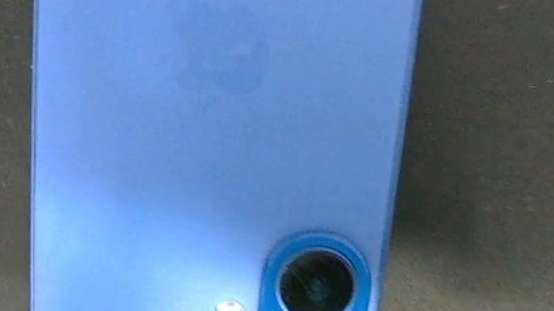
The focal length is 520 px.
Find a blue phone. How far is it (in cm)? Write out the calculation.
Location: (228, 8)
Edge pixels: (34, 136), (401, 142)
Size in the image = sqrt((401 - 34)^2 + (142 - 136)^2) = 367 px
Actual size: about 6.9 cm
Depth = focal length * actual size / size in the image = 520 * 6.9 / 367 = 9.8 cm
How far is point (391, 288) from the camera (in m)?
0.108
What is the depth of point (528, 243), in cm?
10.5
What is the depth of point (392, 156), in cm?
9.5
